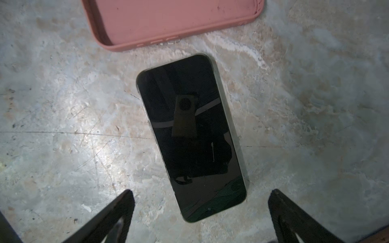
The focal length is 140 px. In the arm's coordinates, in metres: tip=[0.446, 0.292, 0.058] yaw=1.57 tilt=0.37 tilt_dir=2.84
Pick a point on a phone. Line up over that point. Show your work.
Phone: pixel (191, 137)
Spot straight below the gripper: (193, 170)
Offset right in the picture ≈ -0.001 m
Offset up in the picture ≈ 0.031 m
Picture right, in the arm's axes = (cos(yaw), sin(yaw)) = (cos(1.57), sin(1.57)) = (0.001, 1.000)
Picture up, in the arm's axes = (-sin(yaw), cos(yaw)) = (-1.000, 0.001)
Move = offset right · picture right + offset up · picture up = -0.001 · (0.001, 1.000) + 0.031 · (-1.000, 0.001) = (-0.031, -0.001) m
Target = tip + move = (0.446, 0.292) + (-0.031, -0.001) = (0.415, 0.291) m
Distance to move = √((-0.031)² + (-0.001)²) = 0.031 m
Lined up before moving (within 0.02 m)? 0.031 ≥ 0.02, so no
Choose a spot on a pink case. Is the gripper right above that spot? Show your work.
Pink case: pixel (173, 19)
Spot straight below the gripper: (193, 170)
Offset right in the picture ≈ -0.016 m
Offset up in the picture ≈ 0.131 m
Picture right, in the arm's axes = (cos(yaw), sin(yaw)) = (cos(1.57), sin(1.57)) = (0.001, 1.000)
Picture up, in the arm's axes = (-sin(yaw), cos(yaw)) = (-1.000, 0.001)
Move = offset right · picture right + offset up · picture up = -0.016 · (0.001, 1.000) + 0.131 · (-1.000, 0.001) = (-0.131, -0.016) m
Target = tip + move = (0.446, 0.292) + (-0.131, -0.016) = (0.315, 0.276) m
Distance to move = √((-0.131)² + (-0.016)²) = 0.132 m
Lined up (within 0.02 m)? 0.132 ≥ 0.02, so no
